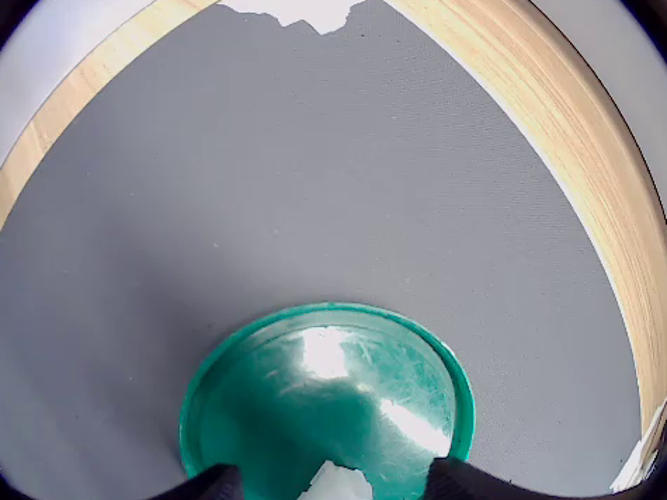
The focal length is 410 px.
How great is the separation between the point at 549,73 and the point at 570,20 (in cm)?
5.4

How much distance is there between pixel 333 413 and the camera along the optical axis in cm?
9.8

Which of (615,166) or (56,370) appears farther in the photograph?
(615,166)

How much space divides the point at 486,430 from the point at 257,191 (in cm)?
10.2

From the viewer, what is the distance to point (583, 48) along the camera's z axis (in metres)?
0.123

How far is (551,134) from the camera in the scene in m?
0.120

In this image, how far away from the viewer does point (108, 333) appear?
9.4cm

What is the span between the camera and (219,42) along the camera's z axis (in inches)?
4.14

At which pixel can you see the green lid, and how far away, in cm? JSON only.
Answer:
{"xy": [361, 384], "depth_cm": 9.9}

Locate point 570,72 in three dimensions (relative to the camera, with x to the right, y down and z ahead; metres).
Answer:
(0.115, -0.087, 0.128)

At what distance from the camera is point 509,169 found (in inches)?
4.53

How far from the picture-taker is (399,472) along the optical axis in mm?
99

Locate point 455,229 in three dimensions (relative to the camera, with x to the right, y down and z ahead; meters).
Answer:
(0.035, -0.006, 0.110)

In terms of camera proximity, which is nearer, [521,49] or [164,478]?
[164,478]

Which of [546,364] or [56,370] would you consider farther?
[546,364]

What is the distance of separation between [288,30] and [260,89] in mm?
26

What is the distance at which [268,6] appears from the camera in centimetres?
10.8

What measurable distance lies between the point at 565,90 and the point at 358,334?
5.37 inches
